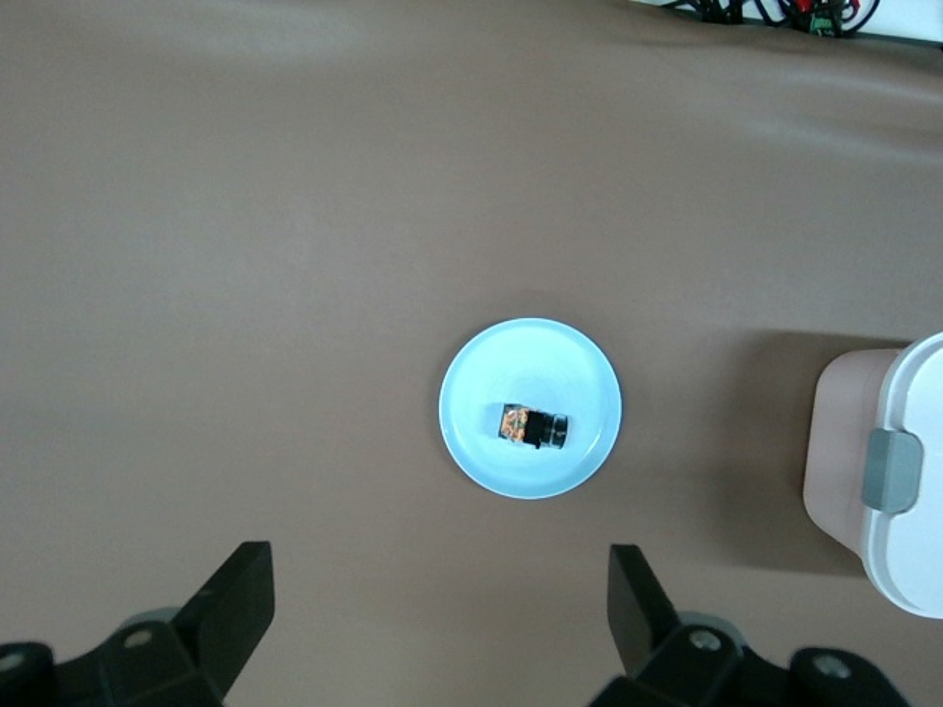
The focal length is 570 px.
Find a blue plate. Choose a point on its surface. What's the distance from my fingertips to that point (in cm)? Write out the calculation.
Where the fingertips would meet: at (440, 575), depth ~ 16.4 cm
Blue plate: at (538, 364), depth ~ 59.6 cm
Forward = object depth - fingertip depth = 59.6 - 16.4 = 43.2 cm
Right of the fingertips ~ 7.5 cm
Down from the fingertips ~ -5.7 cm
Distance = sqrt(forward**2 + right**2 + down**2) = sqrt(43.2**2 + 7.5**2 + (-5.7)**2) = 44.2 cm
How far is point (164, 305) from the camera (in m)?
0.590
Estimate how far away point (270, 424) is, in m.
0.598
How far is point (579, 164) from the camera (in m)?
0.588
